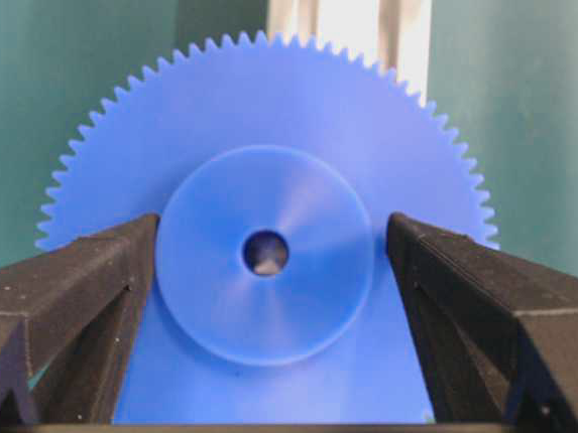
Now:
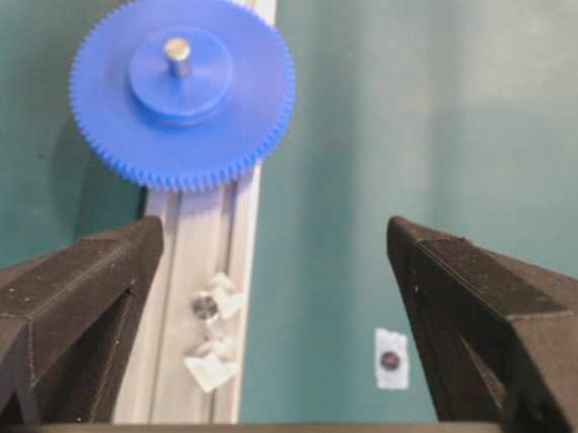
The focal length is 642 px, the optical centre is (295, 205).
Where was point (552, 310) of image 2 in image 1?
on the gripper
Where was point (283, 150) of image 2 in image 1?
hidden
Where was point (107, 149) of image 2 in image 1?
hidden
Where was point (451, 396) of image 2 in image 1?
on the gripper
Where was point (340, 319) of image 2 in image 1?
out of view
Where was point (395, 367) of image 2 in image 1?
out of view
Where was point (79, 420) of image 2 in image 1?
on the gripper
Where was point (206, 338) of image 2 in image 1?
out of view
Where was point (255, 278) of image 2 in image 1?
out of view
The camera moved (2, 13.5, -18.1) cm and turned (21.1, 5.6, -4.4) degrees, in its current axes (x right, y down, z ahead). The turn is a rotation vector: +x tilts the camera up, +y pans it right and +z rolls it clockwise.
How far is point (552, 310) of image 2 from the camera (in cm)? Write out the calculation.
Same point in image 1: it moves with the camera, so can't triangulate
Depth by eye ≈ 9.8 cm
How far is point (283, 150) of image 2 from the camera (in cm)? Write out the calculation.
Same point in image 1: hidden, so can't triangulate
Depth by eye ≈ 38.9 cm
